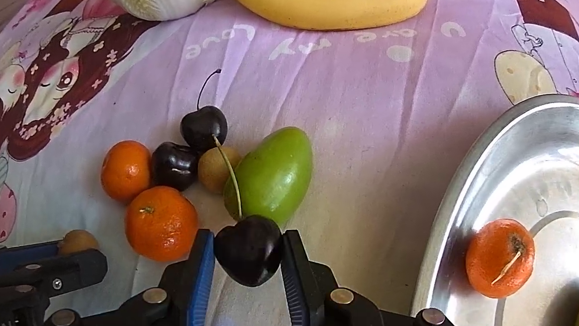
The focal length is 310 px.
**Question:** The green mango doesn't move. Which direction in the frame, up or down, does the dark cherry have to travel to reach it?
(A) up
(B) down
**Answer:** (A)

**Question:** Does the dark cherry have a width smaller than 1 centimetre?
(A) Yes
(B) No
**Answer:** (B)

